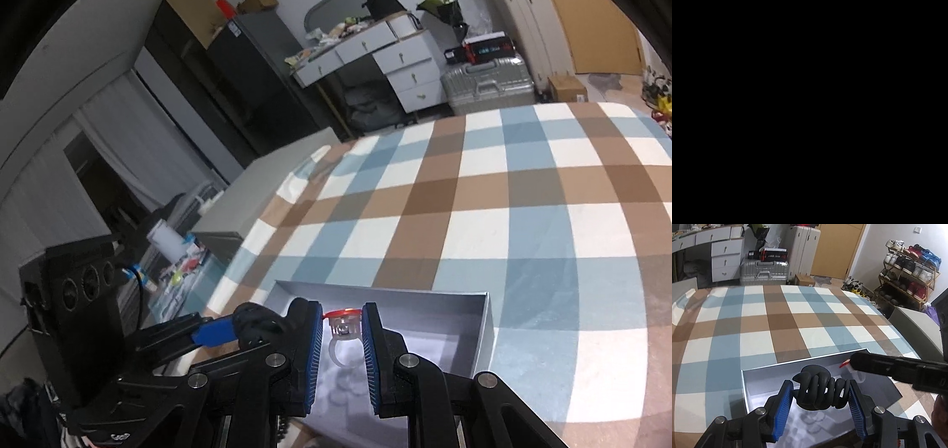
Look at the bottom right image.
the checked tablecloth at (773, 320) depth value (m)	0.321
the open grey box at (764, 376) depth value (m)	0.156
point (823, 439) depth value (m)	0.147
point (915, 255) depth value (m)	0.981
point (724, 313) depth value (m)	0.309
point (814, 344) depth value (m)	0.286
